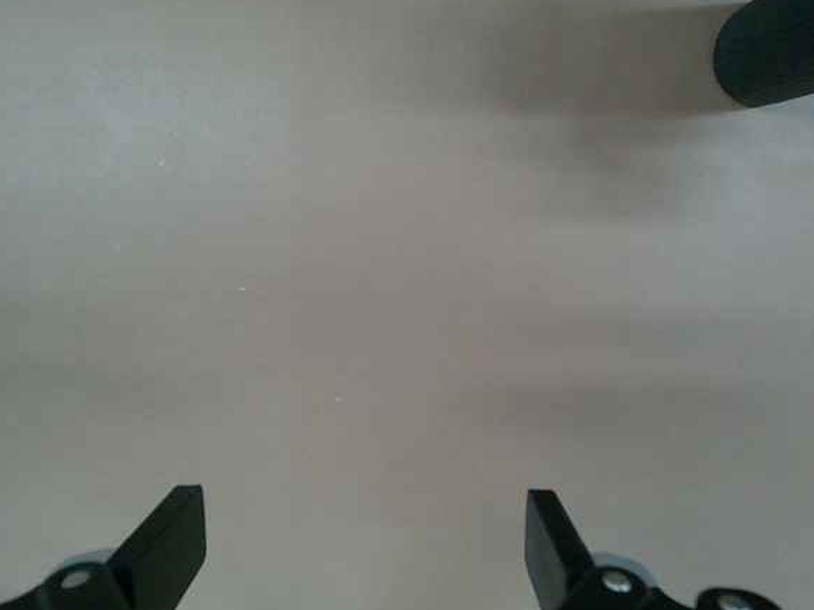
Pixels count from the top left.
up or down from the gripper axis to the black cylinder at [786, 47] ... up
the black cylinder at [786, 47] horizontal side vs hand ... right
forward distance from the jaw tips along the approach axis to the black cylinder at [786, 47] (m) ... 0.259
